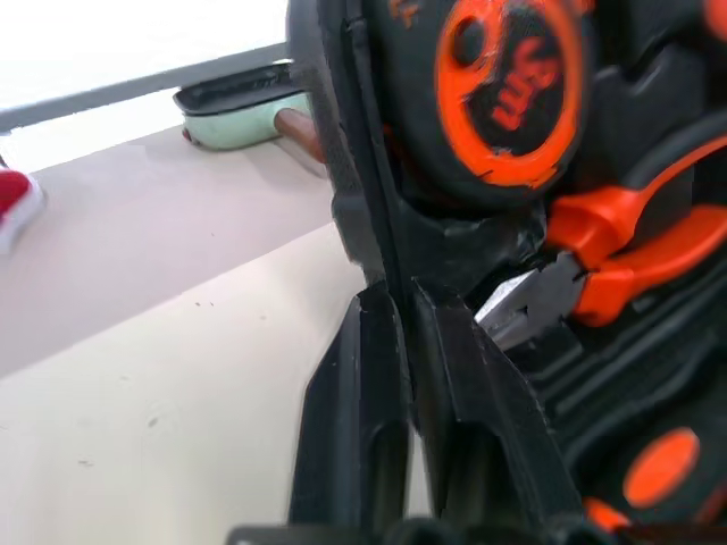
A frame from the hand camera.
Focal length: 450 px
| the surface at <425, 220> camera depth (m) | 0.102 |
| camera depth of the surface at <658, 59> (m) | 0.119 |
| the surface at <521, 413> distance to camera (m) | 0.063 |
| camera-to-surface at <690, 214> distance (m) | 0.150 |
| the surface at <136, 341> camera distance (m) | 0.228 |
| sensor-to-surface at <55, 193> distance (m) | 0.419 |
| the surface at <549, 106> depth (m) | 0.106 |
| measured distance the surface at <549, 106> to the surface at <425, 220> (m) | 0.042 |
